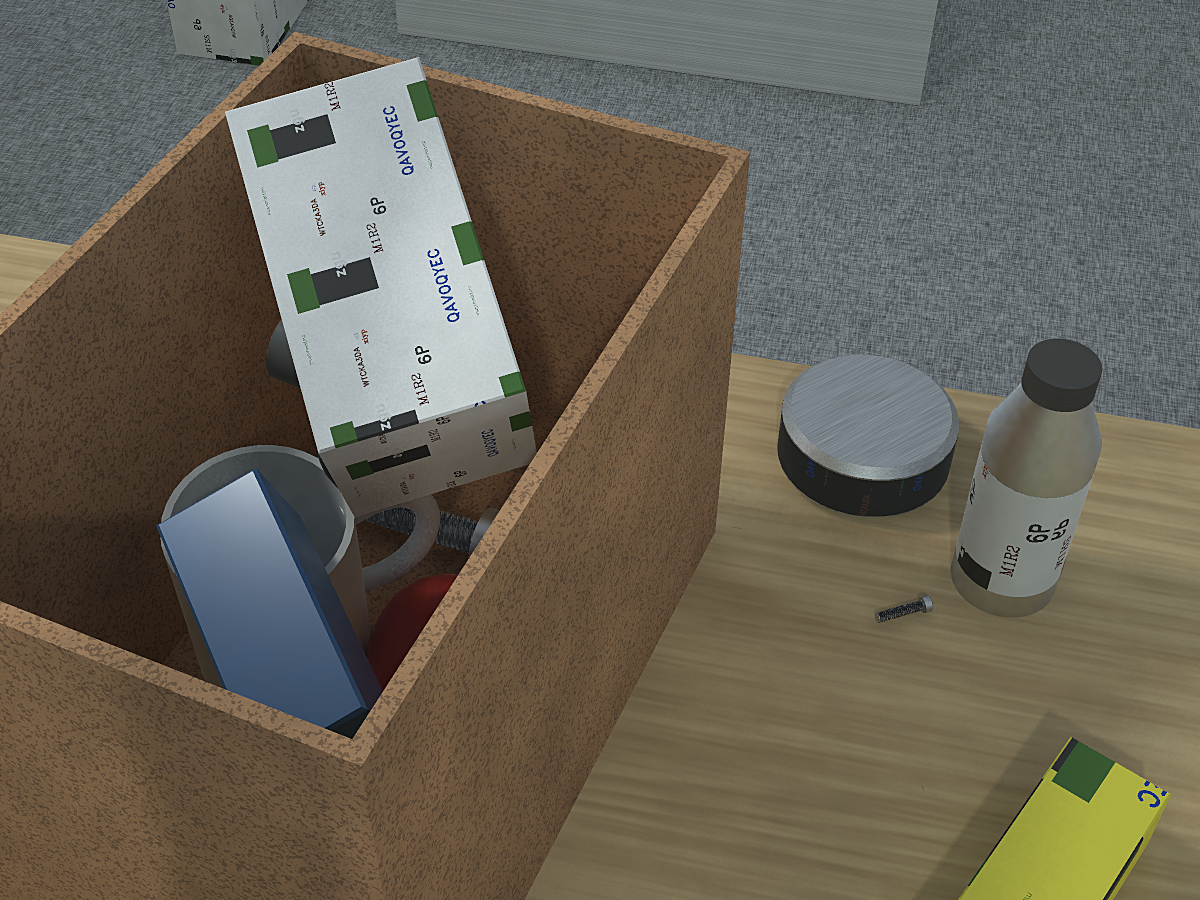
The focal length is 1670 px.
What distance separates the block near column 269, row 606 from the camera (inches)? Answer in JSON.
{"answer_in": 21.6}
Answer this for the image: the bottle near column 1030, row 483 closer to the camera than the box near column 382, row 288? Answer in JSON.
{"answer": false}
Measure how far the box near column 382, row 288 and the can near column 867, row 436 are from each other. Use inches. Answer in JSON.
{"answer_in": 12.5}
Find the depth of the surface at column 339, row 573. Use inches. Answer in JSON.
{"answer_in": 24.4}
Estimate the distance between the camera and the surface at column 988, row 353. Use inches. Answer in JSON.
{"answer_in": 87.2}
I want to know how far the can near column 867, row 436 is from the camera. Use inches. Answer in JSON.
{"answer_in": 31.0}
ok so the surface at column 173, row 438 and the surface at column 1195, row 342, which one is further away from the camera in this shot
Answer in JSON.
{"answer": "surface at column 1195, row 342"}
